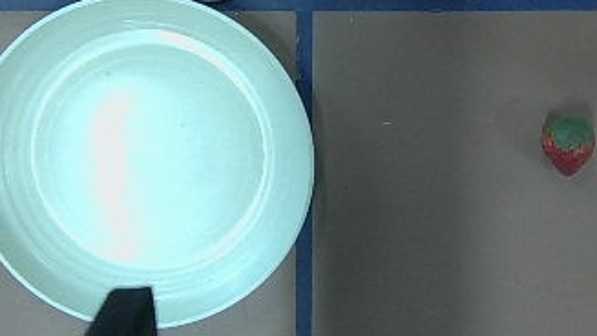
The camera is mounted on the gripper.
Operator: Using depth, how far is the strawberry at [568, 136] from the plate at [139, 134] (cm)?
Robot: Around 25.4 cm
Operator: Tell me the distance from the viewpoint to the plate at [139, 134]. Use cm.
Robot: Around 50.5 cm
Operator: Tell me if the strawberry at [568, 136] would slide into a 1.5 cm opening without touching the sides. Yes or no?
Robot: No
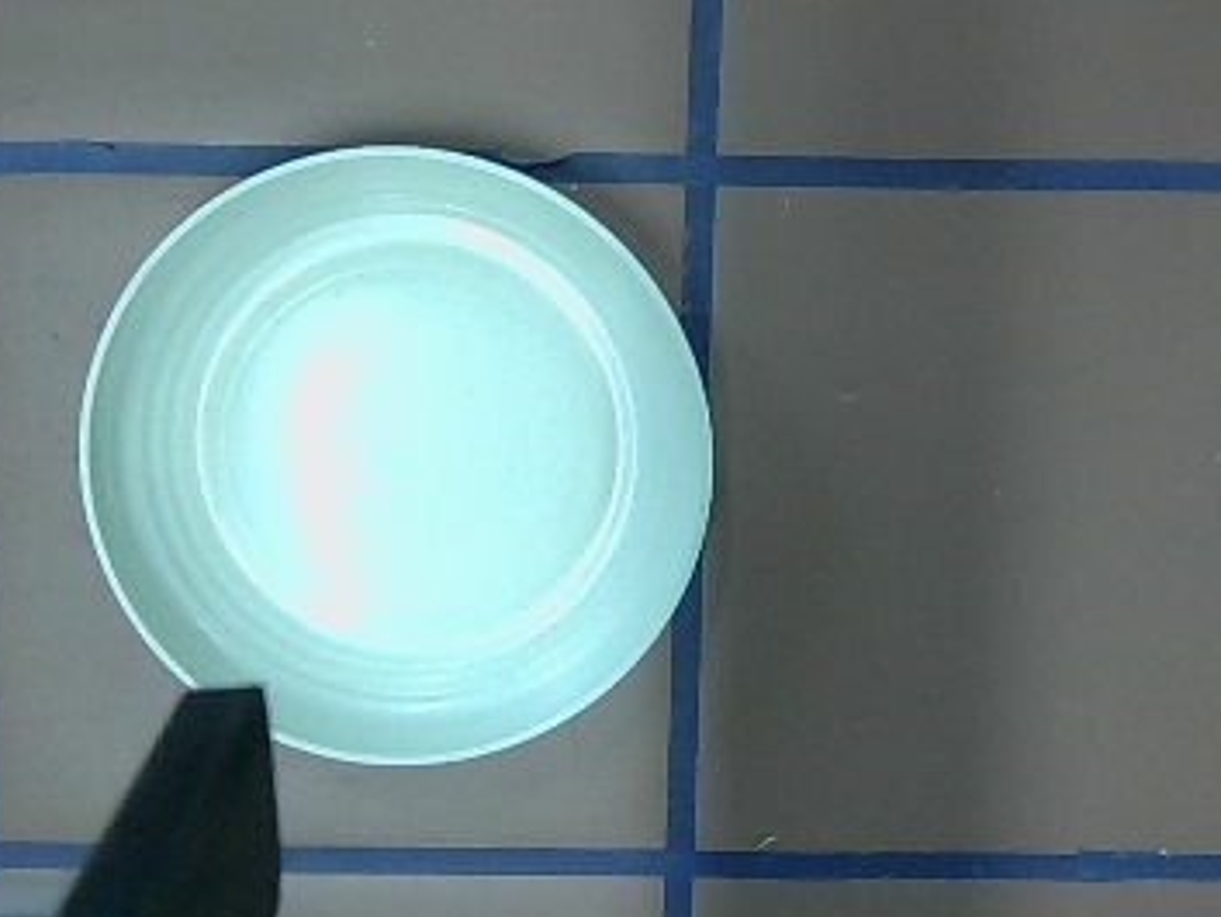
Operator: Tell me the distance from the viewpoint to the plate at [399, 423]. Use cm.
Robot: Around 52.0 cm
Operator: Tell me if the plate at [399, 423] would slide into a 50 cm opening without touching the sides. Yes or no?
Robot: Yes
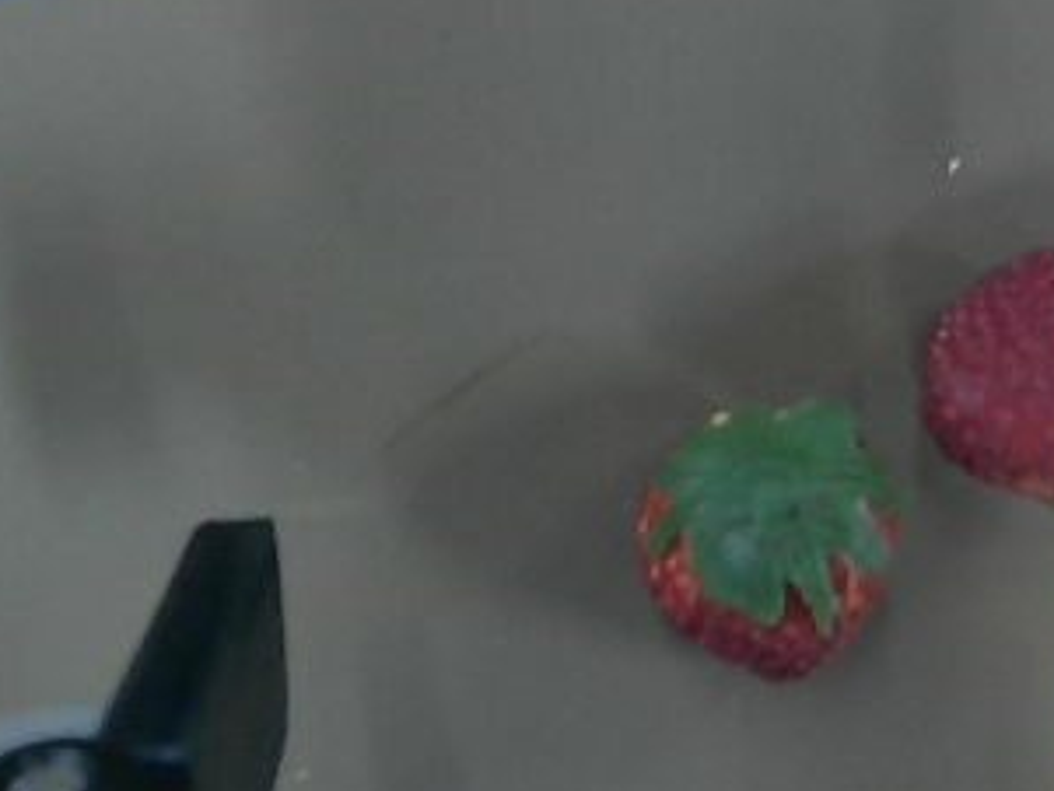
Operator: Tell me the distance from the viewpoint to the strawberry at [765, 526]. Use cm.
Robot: Around 18.4 cm
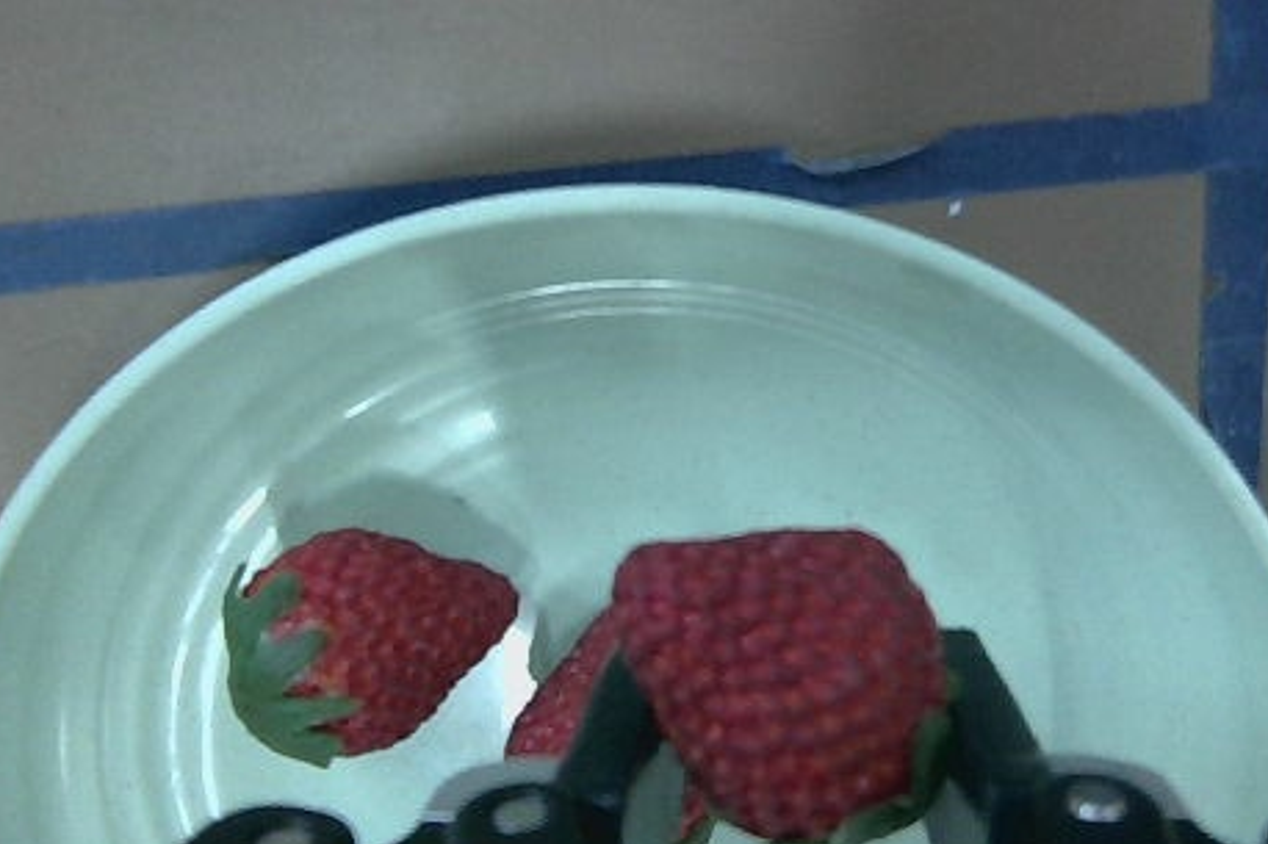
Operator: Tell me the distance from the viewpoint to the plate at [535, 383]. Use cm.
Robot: Around 17.8 cm
